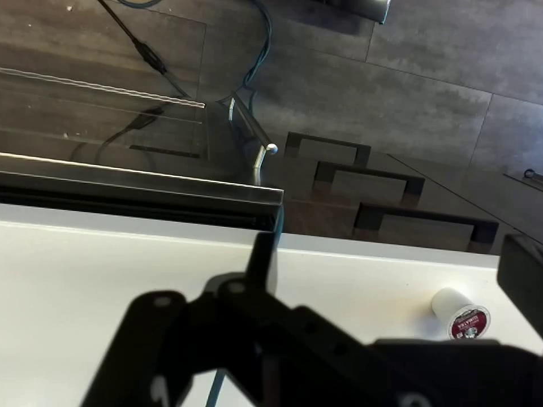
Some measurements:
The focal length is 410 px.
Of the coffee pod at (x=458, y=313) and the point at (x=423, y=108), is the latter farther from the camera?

yes

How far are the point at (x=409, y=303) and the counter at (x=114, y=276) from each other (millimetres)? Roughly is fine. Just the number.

303

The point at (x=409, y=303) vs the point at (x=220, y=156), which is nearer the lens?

point at (x=409, y=303)

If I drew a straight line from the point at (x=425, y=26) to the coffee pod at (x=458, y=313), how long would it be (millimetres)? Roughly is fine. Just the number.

860

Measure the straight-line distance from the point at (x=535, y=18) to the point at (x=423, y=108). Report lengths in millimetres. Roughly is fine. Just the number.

381

